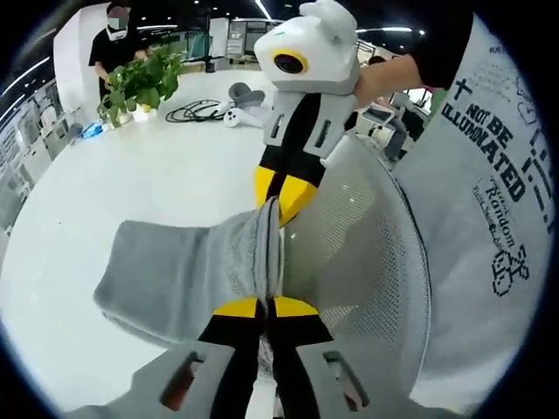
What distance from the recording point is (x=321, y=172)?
0.145 meters

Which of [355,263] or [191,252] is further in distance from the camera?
[191,252]

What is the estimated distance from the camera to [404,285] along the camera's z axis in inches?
5.60

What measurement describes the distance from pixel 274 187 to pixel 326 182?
0.536 feet

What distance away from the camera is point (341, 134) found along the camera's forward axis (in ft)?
0.425

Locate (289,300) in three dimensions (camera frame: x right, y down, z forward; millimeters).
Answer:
(9, 52, 100)

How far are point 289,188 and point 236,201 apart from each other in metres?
0.220

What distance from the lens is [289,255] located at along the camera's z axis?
294 mm

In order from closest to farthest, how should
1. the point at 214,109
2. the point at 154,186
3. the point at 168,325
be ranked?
1. the point at 168,325
2. the point at 154,186
3. the point at 214,109

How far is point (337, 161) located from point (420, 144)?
0.144m

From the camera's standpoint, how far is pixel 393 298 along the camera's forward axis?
14.7cm

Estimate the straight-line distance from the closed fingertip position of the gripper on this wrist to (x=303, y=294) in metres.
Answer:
0.152

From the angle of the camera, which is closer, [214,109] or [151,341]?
[151,341]

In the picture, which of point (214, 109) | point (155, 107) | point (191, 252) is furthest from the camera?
point (214, 109)

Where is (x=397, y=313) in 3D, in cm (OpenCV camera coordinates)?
(12.5, 10.2, 13.4)

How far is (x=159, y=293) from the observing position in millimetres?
215

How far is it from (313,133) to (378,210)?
0.134 m

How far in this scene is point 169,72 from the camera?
0.439 meters

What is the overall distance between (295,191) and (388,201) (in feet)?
0.435

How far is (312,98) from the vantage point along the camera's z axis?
0.492ft

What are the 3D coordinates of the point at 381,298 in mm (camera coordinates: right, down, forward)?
(117, 94, 162)

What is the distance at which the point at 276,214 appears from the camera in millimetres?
148

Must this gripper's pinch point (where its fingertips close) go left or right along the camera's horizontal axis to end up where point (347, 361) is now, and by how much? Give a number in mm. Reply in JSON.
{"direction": "right", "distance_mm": 28}

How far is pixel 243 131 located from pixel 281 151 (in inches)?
16.88

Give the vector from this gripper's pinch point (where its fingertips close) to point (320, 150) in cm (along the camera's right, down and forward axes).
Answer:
(3.9, -9.9, 1.4)

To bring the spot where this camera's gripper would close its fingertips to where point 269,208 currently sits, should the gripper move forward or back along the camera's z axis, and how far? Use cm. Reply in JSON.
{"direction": "forward", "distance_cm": 2.6}

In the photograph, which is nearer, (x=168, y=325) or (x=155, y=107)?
(x=168, y=325)
